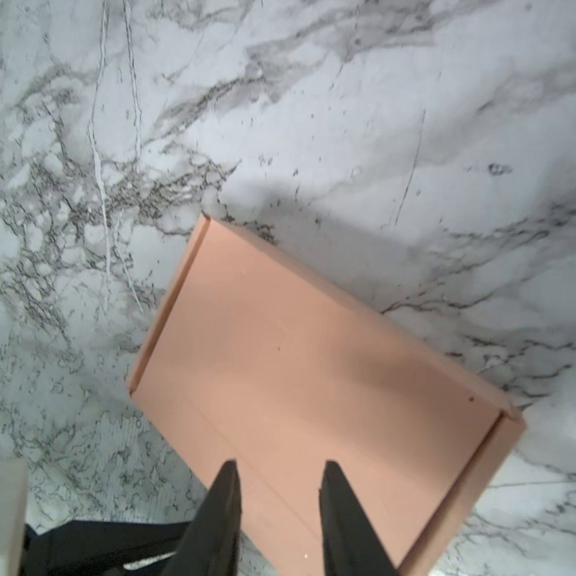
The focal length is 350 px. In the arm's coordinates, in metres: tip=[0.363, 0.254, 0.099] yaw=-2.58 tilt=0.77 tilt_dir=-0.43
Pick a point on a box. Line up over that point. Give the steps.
Box: pixel (277, 377)
Going straight down, the gripper lands at: (342, 443)
Offset right in the image ≈ -0.028 m
Offset up in the image ≈ 0.023 m
Image right, in the arm's axes = (cos(yaw), sin(yaw)) = (cos(-2.58), sin(-2.58)) = (-0.846, -0.533)
Image up, in the arm's axes = (-sin(yaw), cos(yaw)) = (0.533, -0.846)
Move = offset right · image right + offset up · image up = -0.028 · (-0.846, -0.533) + 0.023 · (0.533, -0.846) = (0.036, -0.005) m
Goal = tip + move = (0.363, 0.254) + (0.036, -0.005) = (0.399, 0.249) m
Length of the move = √(0.036² + (-0.005)²) = 0.036 m
Lined up before the move (within 0.02 m)? 0.036 ≥ 0.02, so no
